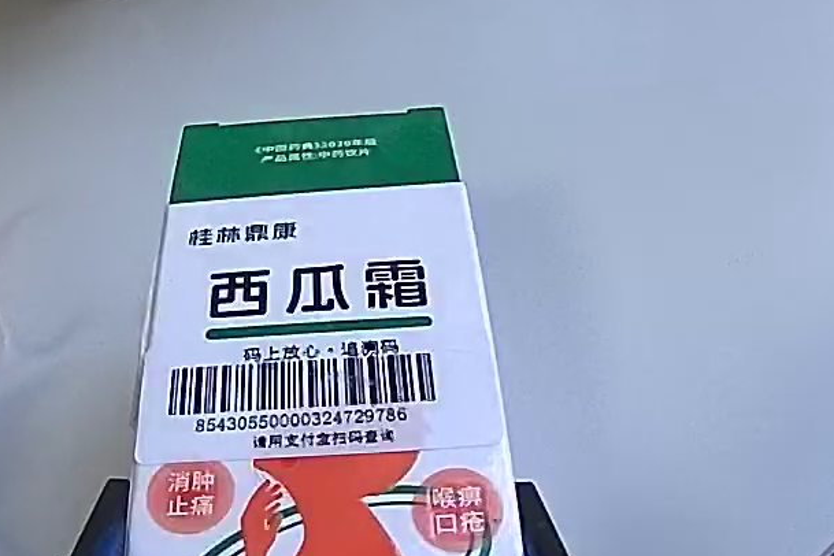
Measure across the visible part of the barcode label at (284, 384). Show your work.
Physical size ≈ 3.7 cm
Edges: (169, 391), (434, 377)
Apparent size = √((434 − 169)² + (391 − 377)²) = 265 px
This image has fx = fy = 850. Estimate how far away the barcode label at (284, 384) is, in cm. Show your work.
Depth = focal length × physical size / apparent size = 850 × 3.7 / 265 = 11.9 cm
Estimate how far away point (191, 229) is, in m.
0.138
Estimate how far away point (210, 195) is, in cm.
14.2
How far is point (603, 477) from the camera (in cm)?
15.1
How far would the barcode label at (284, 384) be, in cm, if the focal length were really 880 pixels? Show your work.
Depth = focal length × physical size / apparent size = 880 × 3.7 / 265 = 12.3 cm
